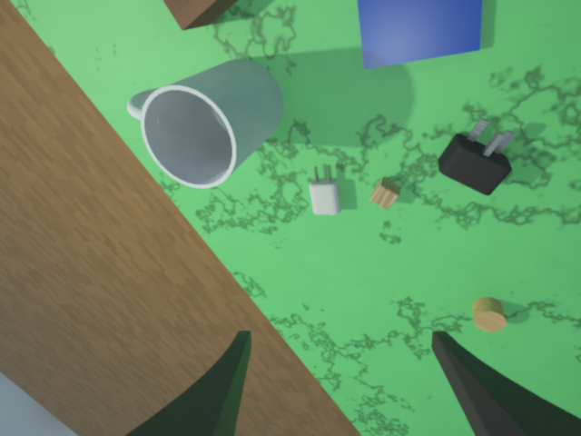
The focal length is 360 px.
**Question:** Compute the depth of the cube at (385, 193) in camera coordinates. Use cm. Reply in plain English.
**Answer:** Looking through the camera, the cube at (385, 193) is about 32.4 centimetres away.

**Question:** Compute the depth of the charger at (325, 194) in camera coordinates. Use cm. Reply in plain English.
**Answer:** Looking through the camera, the charger at (325, 194) is about 34.6 centimetres away.

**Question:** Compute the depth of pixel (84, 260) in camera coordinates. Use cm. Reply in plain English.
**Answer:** Looking through the camera, pixel (84, 260) is about 203.4 centimetres away.

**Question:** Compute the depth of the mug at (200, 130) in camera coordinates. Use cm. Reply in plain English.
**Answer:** Looking through the camera, the mug at (200, 130) is about 32.9 centimetres away.

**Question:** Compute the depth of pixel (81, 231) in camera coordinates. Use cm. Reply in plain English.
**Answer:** Looking through the camera, pixel (81, 231) is about 189.9 centimetres away.

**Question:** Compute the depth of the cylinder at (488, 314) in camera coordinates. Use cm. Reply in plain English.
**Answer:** Looking through the camera, the cylinder at (488, 314) is about 35.7 centimetres away.

